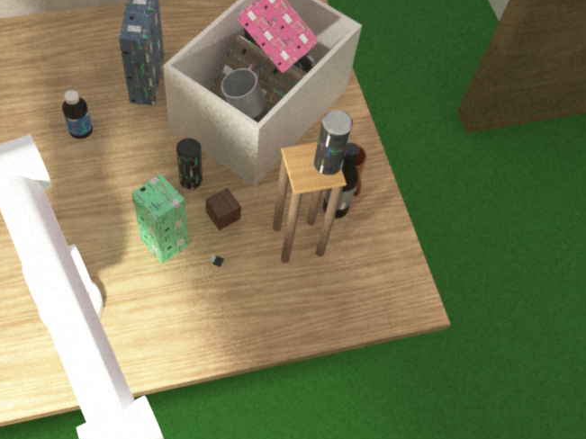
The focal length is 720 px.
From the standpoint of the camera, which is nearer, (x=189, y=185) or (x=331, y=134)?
(x=331, y=134)

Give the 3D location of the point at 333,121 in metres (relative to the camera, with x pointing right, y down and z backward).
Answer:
(0.069, -0.166, -1.226)

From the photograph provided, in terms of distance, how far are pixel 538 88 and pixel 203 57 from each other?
130.2 centimetres

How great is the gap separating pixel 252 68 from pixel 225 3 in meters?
0.404

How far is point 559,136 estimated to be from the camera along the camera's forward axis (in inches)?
102.48

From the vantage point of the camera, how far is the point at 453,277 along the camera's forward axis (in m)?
2.283

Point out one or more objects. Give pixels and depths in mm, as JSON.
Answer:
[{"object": "box", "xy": [161, 218], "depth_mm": 1385}, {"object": "bottle", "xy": [76, 115], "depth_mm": 1606}, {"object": "mug", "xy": [240, 86], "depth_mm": 1661}]

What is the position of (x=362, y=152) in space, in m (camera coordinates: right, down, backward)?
(0.155, -0.150, -1.613)

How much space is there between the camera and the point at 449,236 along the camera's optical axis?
235.7cm

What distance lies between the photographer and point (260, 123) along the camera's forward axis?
1.476m

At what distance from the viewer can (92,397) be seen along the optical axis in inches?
40.00

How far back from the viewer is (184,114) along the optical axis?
5.325ft

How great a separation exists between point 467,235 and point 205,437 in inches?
41.75

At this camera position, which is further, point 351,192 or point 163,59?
point 163,59

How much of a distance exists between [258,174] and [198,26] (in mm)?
506

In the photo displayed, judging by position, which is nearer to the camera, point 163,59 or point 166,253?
point 166,253

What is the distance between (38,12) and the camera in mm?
1858

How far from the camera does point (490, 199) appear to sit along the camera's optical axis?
96.17 inches
